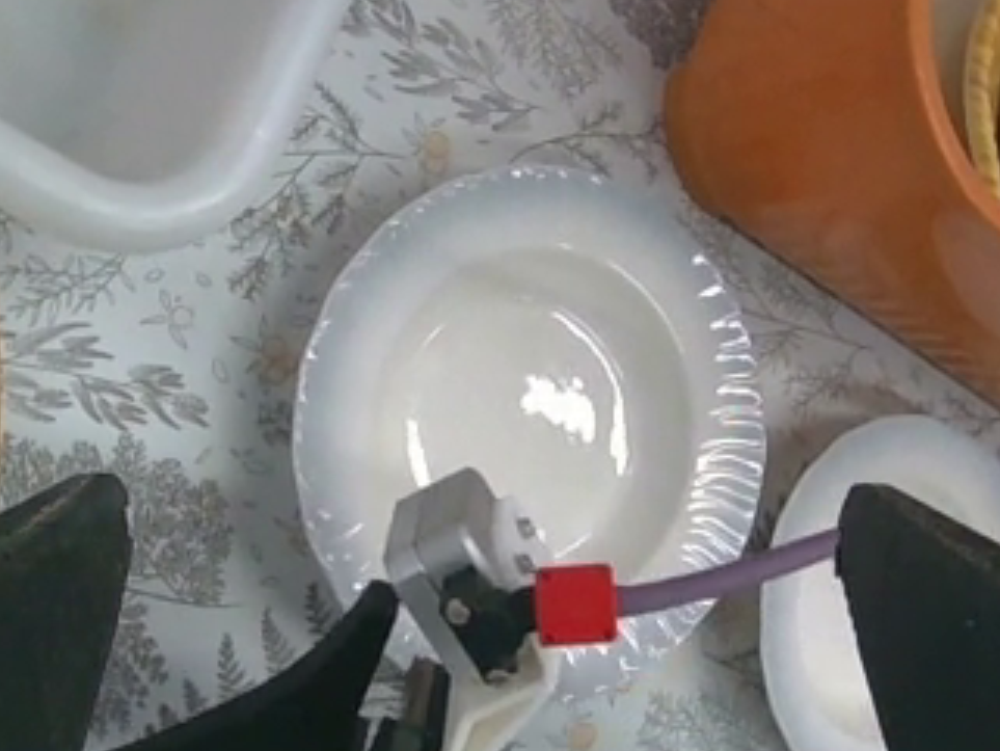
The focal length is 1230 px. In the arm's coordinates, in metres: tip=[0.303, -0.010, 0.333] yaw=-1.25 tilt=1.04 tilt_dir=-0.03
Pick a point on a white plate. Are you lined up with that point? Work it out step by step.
White plate: at (534, 366)
Going straight down, the gripper lands at: (35, 465)
Offset right in the picture ≈ 0.193 m
Offset up in the picture ≈ 0.040 m
Picture right, in the arm's axes = (cos(yaw), sin(yaw)) = (cos(-1.25), sin(-1.25)) = (0.315, -0.949)
Picture up, in the arm's axes = (-sin(yaw), cos(yaw)) = (0.949, 0.315)
Move = offset right * picture right + offset up * picture up = 0.193 * (0.315, -0.949) + 0.040 * (0.949, 0.315) = (0.099, -0.171) m
New position = tip + move = (0.303, -0.010) + (0.099, -0.171) = (0.402, -0.181) m
Distance to move = sqrt(0.099^2 + (-0.171)^2) = 0.198 m
Lined up (within 0.02 m)? 0.198 >= 0.02, so no
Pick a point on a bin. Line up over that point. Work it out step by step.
Bin: at (147, 38)
Going straight down, the gripper lands at: (35, 465)
Offset right in the picture ≈ 0.031 m
Offset up in the picture ≈ 0.150 m
Picture right, in the arm's axes = (cos(yaw), sin(yaw)) = (cos(-1.25), sin(-1.25)) = (0.315, -0.949)
Picture up, in the arm's axes = (-sin(yaw), cos(yaw)) = (0.949, 0.315)
Move = offset right * picture right + offset up * picture up = 0.031 * (0.315, -0.949) + 0.150 * (0.949, 0.315) = (0.152, 0.018) m
New position = tip + move = (0.303, -0.010) + (0.152, 0.018) = (0.455, 0.008) m
Distance to move = sqrt(0.152^2 + 0.018^2) = 0.153 m
Lined up before moving (within 0.02 m)? 0.153 >= 0.02, so no
